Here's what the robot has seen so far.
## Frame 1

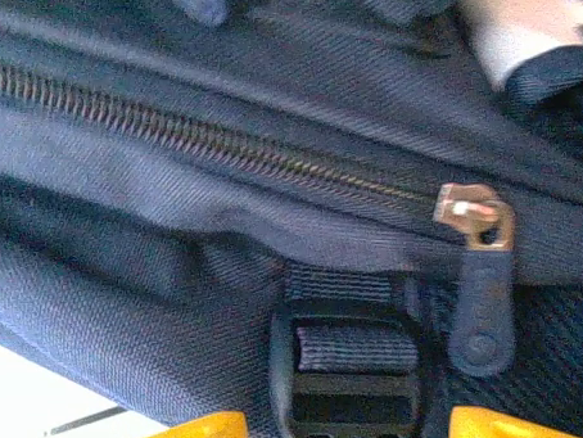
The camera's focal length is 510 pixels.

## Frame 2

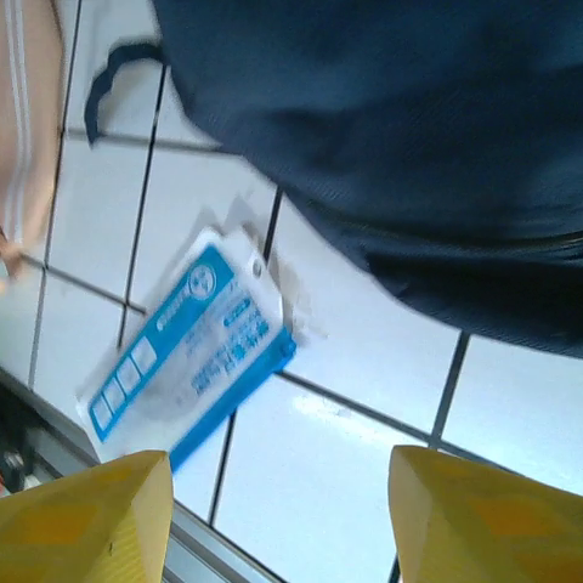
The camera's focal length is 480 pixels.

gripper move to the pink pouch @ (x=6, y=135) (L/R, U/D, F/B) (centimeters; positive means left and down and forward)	(20.2, -2.1, 31.1)
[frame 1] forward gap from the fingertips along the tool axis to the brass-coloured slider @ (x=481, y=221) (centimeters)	3.0
